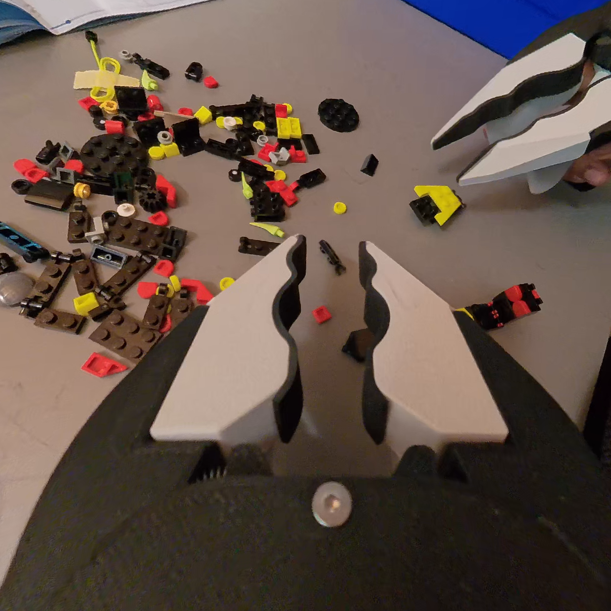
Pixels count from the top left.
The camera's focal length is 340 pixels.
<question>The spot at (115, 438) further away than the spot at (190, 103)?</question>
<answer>no</answer>
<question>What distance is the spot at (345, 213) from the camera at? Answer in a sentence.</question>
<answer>The spot at (345, 213) lies at roughly 21.1 cm from the camera.</answer>
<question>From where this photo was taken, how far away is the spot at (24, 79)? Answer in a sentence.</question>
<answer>The spot at (24, 79) sits 20.1 cm from the camera.</answer>
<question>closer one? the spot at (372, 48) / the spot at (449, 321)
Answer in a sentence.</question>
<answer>Of the two, the spot at (372, 48) and the spot at (449, 321), the one nearest the camera is the spot at (449, 321).</answer>
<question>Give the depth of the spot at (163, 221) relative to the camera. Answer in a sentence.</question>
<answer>The estimated depth of the spot at (163, 221) from the camera is 18.4 cm.</answer>
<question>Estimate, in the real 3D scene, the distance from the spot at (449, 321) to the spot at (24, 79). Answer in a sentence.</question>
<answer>A straight line from the spot at (449, 321) to the spot at (24, 79) would be 26.7 cm long.</answer>
